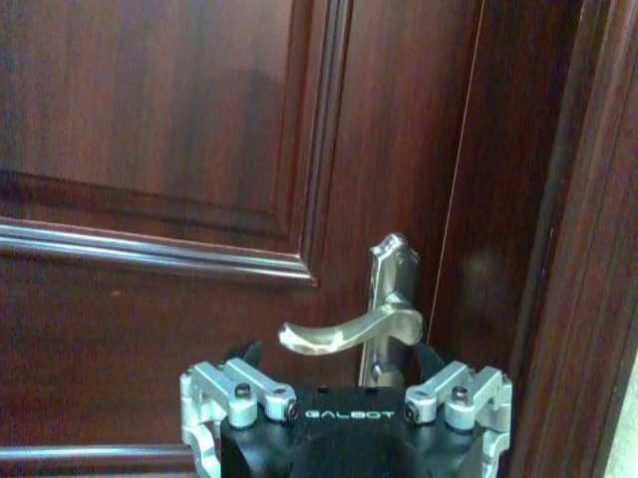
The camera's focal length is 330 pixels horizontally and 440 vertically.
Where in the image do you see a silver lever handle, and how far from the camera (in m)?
(x=348, y=334), 0.246 metres
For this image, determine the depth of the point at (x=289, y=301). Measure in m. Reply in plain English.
Relative to the camera, the point at (x=289, y=301) sits at a depth of 0.281 metres.
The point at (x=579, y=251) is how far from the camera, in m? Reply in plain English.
The z-distance from the camera to the point at (x=579, y=251) is 0.198 metres.
